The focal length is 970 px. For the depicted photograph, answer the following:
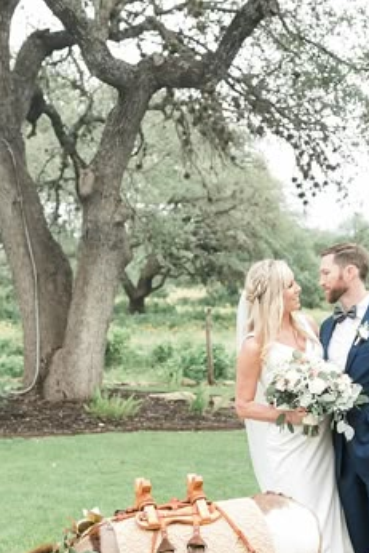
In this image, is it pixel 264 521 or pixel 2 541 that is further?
pixel 2 541

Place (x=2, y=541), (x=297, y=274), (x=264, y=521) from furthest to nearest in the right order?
(x=297, y=274) > (x=2, y=541) > (x=264, y=521)

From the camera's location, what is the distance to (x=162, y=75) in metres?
14.6

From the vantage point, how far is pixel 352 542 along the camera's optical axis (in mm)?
5085

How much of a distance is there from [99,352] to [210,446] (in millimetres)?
3697

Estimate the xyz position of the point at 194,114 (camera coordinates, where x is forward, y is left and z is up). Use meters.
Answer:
(15.65, -0.16, 2.58)

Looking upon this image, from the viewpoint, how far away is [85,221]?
15.2 metres

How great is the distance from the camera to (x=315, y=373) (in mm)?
4685

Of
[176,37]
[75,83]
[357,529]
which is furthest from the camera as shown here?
[75,83]

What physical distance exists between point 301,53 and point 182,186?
50.3ft

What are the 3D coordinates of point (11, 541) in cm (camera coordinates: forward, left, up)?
(766, 135, -207)

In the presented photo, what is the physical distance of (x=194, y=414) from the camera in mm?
14646

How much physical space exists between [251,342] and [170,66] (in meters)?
10.1

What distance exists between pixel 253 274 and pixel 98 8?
30.3ft

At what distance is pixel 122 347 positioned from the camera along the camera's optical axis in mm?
21205

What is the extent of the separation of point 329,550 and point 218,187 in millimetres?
25335

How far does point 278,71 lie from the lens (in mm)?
15026

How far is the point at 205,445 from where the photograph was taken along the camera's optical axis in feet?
40.3

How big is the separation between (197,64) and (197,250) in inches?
587

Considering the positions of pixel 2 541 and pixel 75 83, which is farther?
pixel 75 83

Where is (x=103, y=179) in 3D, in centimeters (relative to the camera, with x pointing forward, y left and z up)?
(1498, 123, 147)

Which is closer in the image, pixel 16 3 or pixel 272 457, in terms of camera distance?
pixel 272 457

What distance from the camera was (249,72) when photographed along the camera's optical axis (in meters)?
15.2
